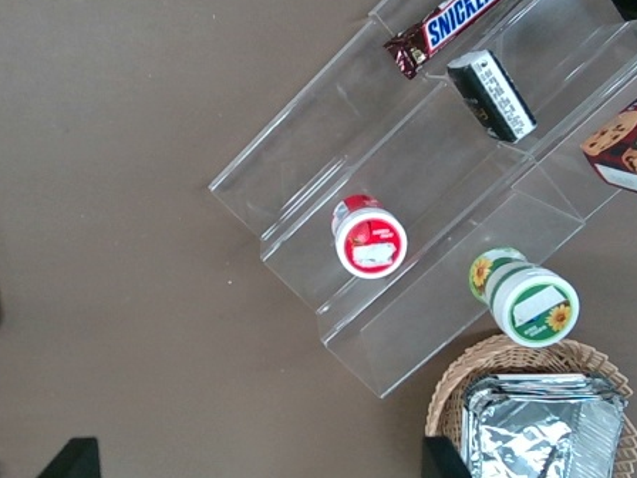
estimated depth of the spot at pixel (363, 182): 58.4 centimetres.
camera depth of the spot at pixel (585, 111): 54.2 centimetres.
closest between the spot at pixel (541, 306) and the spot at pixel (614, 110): The spot at pixel (541, 306).
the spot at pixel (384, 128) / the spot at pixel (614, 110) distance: 21.3 centimetres.
